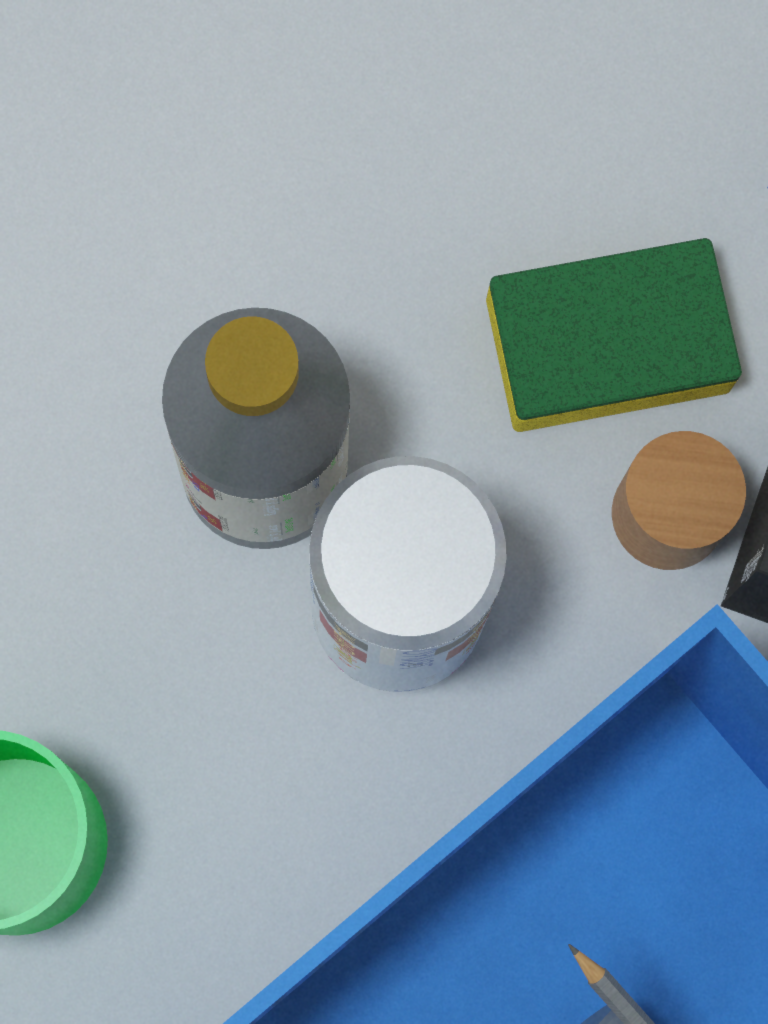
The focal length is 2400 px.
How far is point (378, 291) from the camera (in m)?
0.943
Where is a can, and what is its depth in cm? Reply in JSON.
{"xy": [404, 571], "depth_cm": 79.7}
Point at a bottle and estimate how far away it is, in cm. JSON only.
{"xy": [258, 424], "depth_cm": 78.9}
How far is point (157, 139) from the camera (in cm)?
95.3
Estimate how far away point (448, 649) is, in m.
0.818
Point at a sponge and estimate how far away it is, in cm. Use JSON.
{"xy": [612, 334], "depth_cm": 91.3}
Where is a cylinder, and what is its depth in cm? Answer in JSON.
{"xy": [678, 500], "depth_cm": 88.2}
